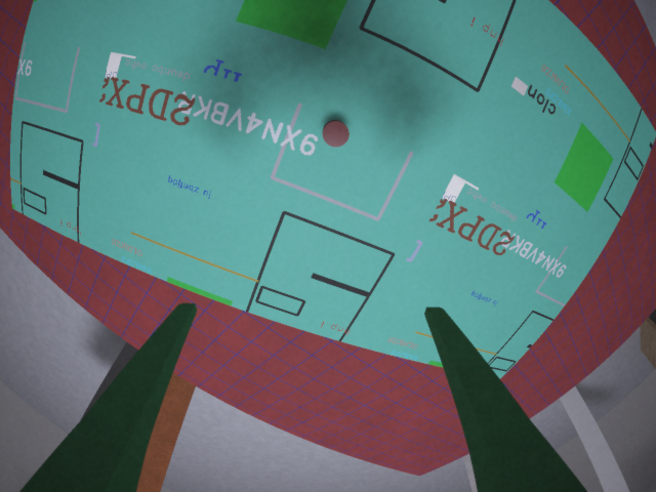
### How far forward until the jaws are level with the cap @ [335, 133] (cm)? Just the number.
10.7

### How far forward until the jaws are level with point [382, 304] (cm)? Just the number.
11.4

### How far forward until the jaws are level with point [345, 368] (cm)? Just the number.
11.3

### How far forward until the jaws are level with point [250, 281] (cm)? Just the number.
11.7

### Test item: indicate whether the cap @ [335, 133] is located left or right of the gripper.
right

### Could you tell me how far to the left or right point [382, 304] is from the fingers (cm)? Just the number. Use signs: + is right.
+6.3

